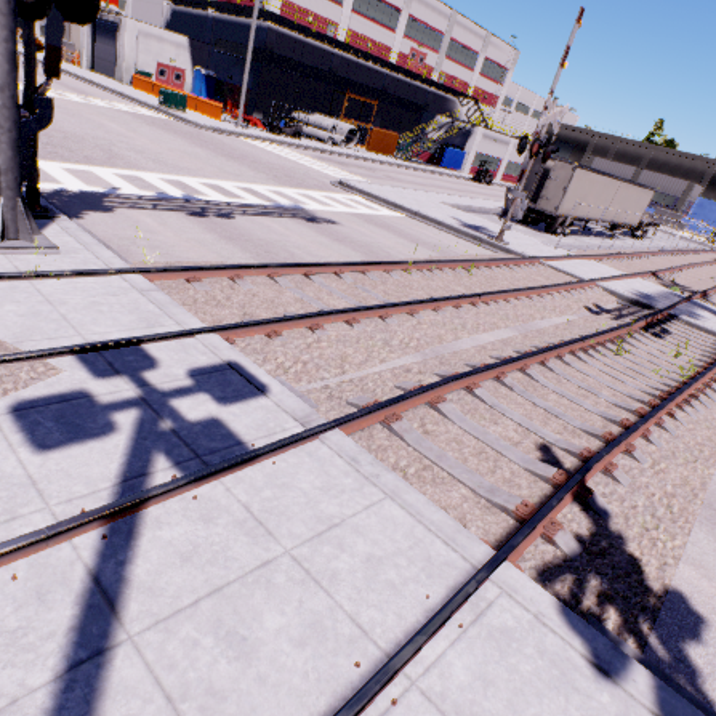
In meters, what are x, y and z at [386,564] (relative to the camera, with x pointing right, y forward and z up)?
(0.22, 3.99, -1.65)

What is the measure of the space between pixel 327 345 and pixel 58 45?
653cm

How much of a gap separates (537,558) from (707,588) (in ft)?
6.62

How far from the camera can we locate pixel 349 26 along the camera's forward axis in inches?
1956

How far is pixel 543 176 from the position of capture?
3316 cm

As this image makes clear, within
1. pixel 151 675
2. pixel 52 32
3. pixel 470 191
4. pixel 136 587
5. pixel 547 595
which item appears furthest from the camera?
pixel 470 191

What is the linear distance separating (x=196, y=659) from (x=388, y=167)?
4384 centimetres

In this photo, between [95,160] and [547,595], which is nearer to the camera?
[547,595]

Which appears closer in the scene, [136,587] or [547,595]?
[136,587]

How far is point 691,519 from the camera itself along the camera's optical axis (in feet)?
21.1

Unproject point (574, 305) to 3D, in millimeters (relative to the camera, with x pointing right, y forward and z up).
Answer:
(6179, 15243, 1468)

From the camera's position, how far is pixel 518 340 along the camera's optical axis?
429 inches

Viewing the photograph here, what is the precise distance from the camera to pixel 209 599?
3.26 metres

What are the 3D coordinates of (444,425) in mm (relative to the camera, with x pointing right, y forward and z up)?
(1095, 6615, -882)

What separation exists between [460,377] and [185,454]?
432 cm

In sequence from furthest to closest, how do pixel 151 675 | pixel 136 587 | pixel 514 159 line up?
pixel 514 159 → pixel 136 587 → pixel 151 675

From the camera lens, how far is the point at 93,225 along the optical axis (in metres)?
10.2

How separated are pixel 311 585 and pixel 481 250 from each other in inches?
694

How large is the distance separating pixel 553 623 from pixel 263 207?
48.0ft

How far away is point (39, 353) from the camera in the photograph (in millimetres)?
5068

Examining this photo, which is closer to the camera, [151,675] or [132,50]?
[151,675]

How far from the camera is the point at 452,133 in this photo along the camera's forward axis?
2384 inches

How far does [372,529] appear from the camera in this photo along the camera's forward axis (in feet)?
14.1
